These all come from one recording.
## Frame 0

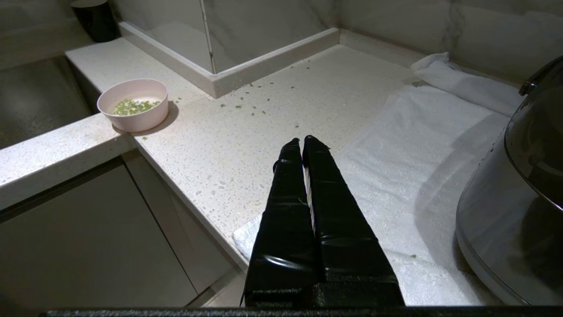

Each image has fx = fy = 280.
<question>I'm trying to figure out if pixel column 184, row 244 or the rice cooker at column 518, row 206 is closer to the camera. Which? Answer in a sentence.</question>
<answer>I'd say the rice cooker at column 518, row 206.</answer>
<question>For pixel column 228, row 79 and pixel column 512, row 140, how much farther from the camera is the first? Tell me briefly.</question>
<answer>By about 36.4 centimeters.</answer>
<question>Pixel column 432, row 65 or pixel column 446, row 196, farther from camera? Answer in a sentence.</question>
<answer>That would be pixel column 432, row 65.</answer>
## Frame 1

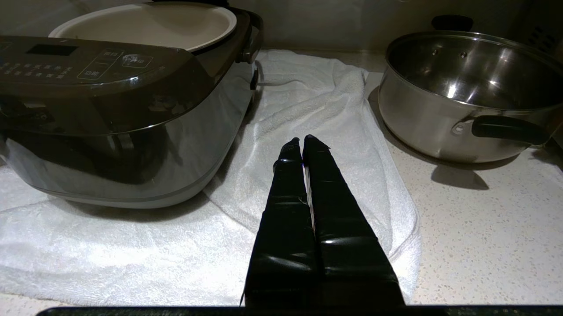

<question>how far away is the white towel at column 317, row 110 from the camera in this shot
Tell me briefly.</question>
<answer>Close to 50.9 centimeters.</answer>
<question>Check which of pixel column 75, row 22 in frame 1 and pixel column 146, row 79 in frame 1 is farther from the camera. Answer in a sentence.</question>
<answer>Pixel column 75, row 22 in frame 1 is the farther one.</answer>
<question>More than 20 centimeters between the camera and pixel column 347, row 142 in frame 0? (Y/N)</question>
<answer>Y.</answer>
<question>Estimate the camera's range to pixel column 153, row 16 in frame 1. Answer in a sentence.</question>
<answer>Pixel column 153, row 16 in frame 1 sits about 46.4 centimeters away.</answer>
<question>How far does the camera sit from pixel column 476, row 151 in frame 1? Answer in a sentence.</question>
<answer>The depth is 39.8 centimeters.</answer>
